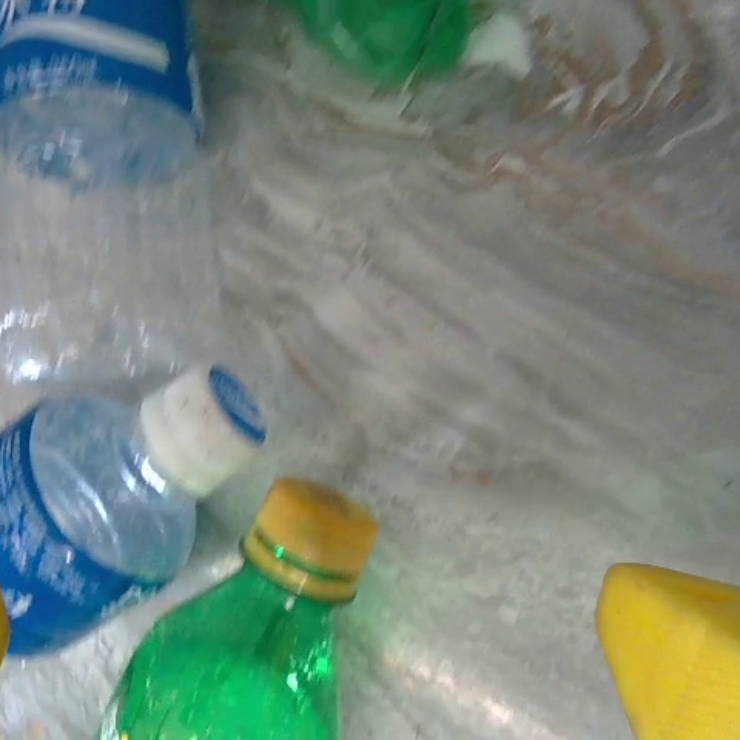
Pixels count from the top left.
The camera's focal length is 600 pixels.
side shift to align with the green bottle seen at (235, 666) (cm; count right as positive) = -1.5
forward end effector travel left to the green bottle seen at (235, 666) (cm) = 2.9
Wrist image vertical direction from the gripper axis for the green bottle seen at (235, 666) = down
